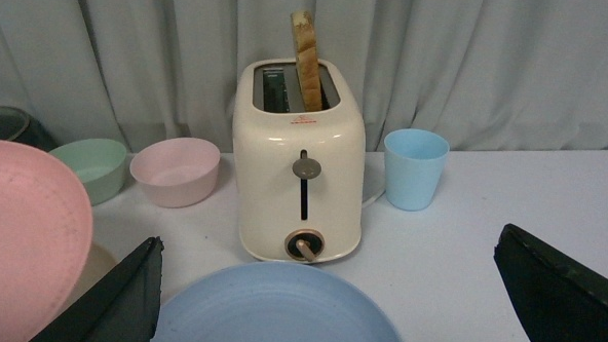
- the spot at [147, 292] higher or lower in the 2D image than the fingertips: lower
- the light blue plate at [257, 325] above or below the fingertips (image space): below
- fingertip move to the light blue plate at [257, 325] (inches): 1 to the left; 10 down; 6 forward
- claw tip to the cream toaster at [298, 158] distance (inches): 10
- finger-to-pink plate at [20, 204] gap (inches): 13
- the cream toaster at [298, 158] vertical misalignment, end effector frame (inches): 5 down
